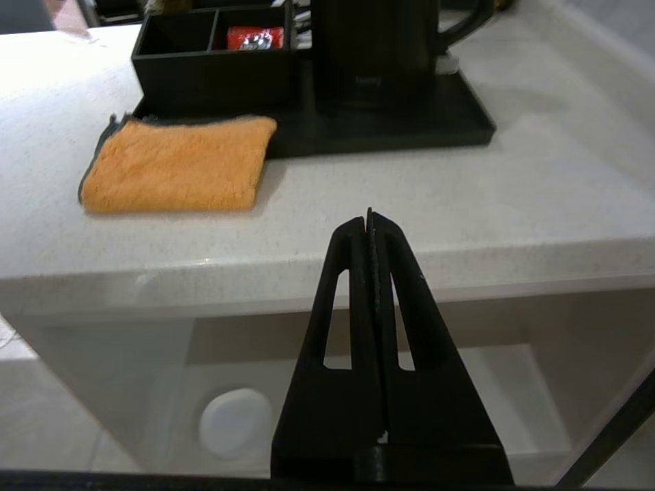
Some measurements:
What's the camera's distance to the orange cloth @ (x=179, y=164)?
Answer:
37.3 cm.
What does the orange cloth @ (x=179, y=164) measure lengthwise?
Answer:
14.9 cm.
